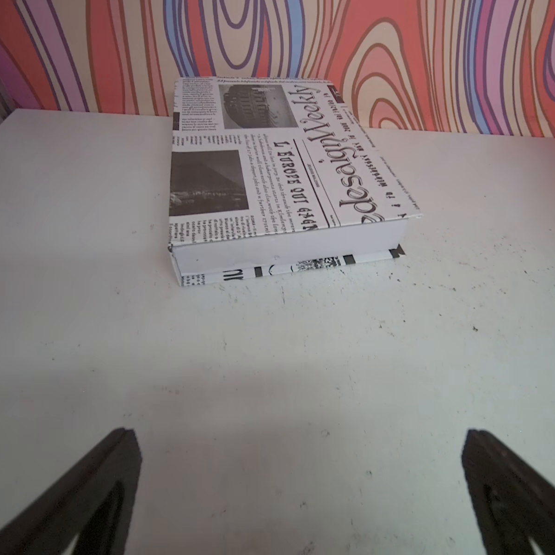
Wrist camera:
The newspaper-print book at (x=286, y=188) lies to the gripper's left.
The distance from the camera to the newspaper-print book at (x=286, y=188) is 23.6 centimeters.
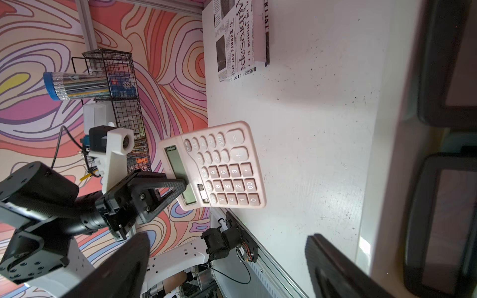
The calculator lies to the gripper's left.
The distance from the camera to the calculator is 25.0 centimeters.
